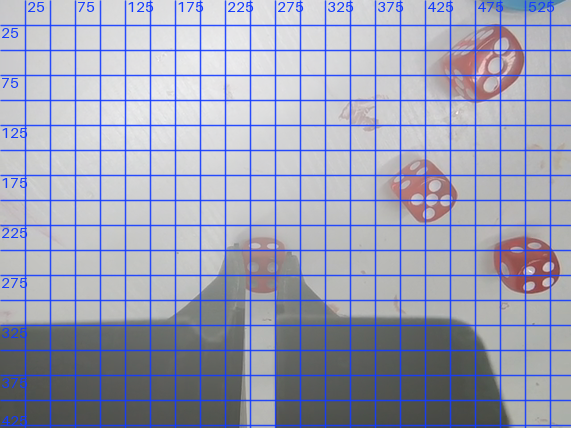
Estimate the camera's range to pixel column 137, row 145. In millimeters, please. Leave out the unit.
133
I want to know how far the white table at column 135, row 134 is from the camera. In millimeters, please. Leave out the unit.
131
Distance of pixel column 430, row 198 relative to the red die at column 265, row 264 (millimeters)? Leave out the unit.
69
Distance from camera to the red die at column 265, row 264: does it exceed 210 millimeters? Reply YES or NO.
NO
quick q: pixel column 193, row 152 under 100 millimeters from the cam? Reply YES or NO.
NO
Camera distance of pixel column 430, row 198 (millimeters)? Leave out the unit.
125
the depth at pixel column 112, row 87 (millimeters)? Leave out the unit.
124
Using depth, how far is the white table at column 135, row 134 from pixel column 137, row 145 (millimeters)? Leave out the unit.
4
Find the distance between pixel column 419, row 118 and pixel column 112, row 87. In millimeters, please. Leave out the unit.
112
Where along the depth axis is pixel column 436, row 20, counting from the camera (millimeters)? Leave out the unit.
116
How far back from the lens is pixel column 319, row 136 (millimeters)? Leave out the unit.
132
